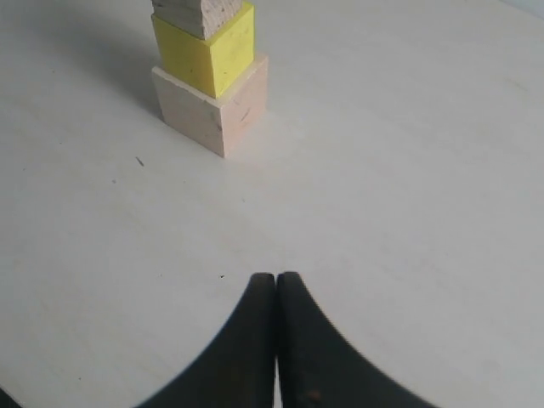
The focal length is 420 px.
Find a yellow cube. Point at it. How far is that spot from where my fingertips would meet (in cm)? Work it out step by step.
Where the fingertips would meet: pixel (276, 305), depth ≈ 12.0 cm
Yellow cube: pixel (210, 64), depth ≈ 33.7 cm
Forward = object depth - fingertip depth = 33.7 - 12.0 = 21.7 cm
Right of the fingertips ≈ -5.0 cm
Down from the fingertips ≈ -13.3 cm
Straight-line distance = √(forward² + right² + down²) = √(21.7² + (-5.0)² + (-13.3)²) = 25.9 cm
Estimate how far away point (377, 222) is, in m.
0.409
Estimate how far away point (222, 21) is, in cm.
32.8
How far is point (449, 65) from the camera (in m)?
0.519
